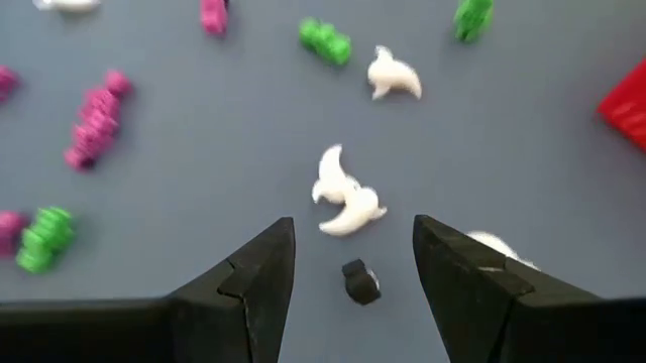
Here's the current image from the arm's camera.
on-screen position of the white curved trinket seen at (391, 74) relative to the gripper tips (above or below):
above
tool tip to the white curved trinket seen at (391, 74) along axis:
9.1 centimetres
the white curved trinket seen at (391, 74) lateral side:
right
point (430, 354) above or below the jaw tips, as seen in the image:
below
